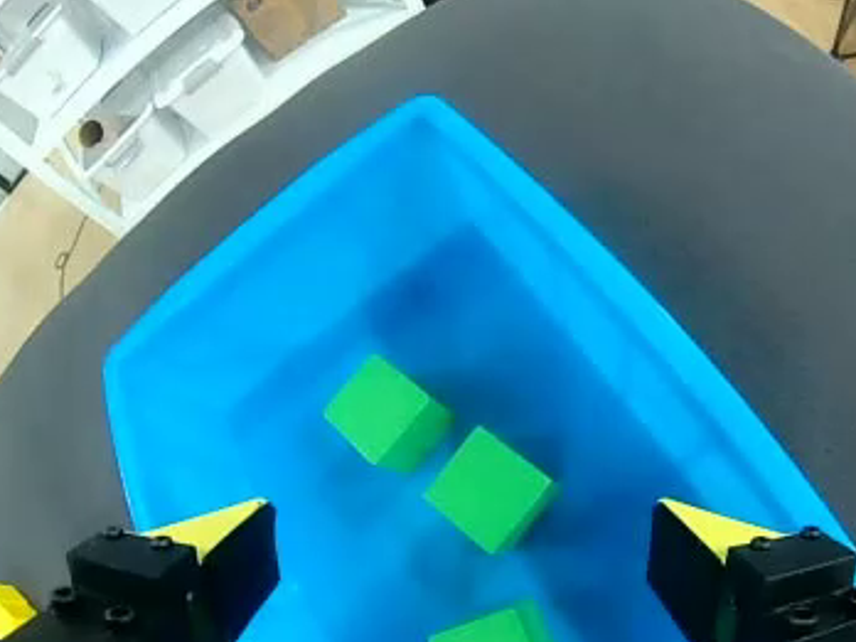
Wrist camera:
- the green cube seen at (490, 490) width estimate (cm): 3
